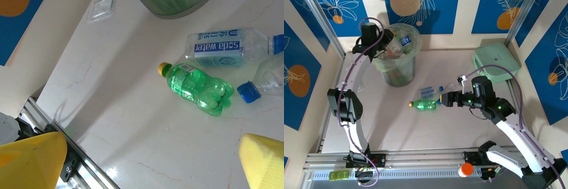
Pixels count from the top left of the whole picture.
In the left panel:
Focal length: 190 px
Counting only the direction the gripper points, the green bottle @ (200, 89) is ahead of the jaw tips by 0.193 meters.
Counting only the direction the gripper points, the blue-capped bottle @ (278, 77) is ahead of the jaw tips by 0.162 meters.
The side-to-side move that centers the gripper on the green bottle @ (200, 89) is 0.080 meters to the right.
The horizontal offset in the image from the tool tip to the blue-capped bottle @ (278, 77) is 0.178 meters to the right.
